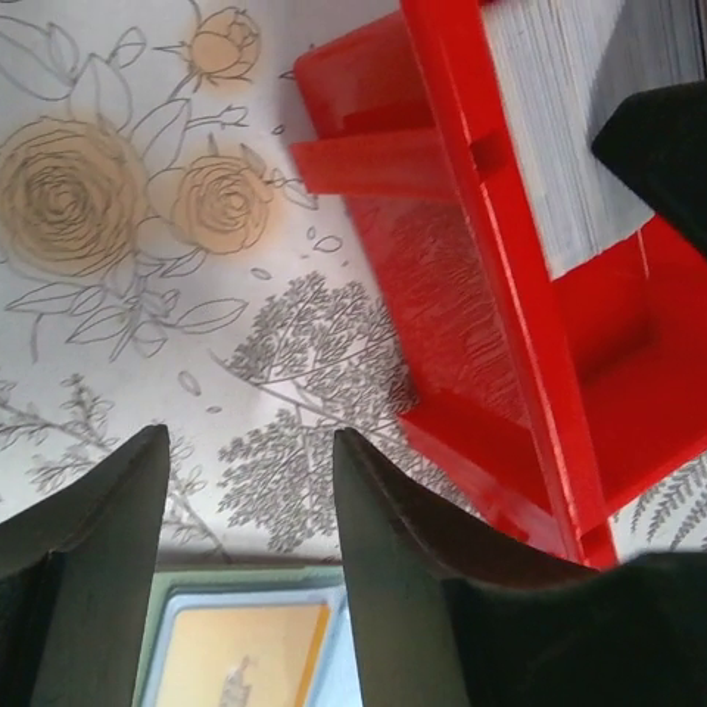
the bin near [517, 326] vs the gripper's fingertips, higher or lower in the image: Higher.
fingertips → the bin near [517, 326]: 64 mm.
